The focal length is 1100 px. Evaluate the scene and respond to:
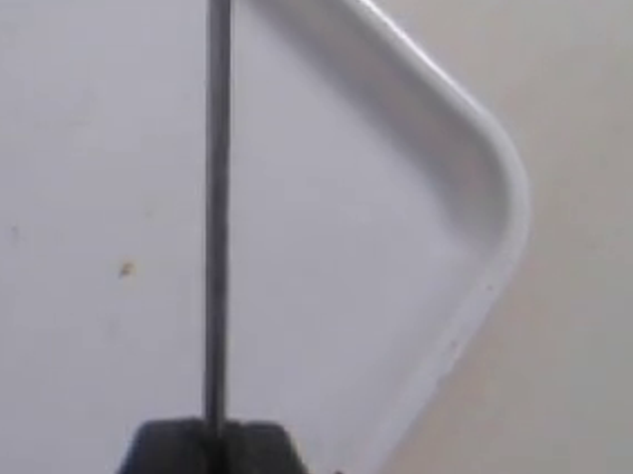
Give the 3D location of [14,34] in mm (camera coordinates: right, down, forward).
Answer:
(-69, -46, 246)

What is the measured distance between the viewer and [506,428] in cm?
28.9

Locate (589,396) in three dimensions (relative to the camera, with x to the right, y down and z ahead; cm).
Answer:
(7.1, 4.2, 29.9)

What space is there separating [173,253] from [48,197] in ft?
0.10

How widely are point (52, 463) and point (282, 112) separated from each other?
0.10 meters

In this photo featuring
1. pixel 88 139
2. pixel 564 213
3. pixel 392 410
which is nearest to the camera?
pixel 88 139

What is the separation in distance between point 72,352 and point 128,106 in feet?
0.19

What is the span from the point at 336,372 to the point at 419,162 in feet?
0.19

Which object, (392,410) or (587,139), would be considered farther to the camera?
(587,139)

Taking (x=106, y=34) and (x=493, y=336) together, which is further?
(x=493, y=336)

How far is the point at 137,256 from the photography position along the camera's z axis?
0.25 metres

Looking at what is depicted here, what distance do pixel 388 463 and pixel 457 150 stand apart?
81mm

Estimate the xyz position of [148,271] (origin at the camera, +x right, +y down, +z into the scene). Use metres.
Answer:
(-0.039, 0.008, 0.253)

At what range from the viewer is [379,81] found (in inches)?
11.02

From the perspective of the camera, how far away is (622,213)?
1.015 ft

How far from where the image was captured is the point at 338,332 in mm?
271

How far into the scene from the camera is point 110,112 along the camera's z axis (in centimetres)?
25.3

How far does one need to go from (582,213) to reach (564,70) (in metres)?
0.04

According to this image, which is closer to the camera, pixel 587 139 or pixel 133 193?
pixel 133 193

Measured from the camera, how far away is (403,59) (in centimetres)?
27.9

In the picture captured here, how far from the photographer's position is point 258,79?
0.882 feet

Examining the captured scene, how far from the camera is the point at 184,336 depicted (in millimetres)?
255

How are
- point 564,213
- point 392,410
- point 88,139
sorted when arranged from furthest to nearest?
point 564,213, point 392,410, point 88,139
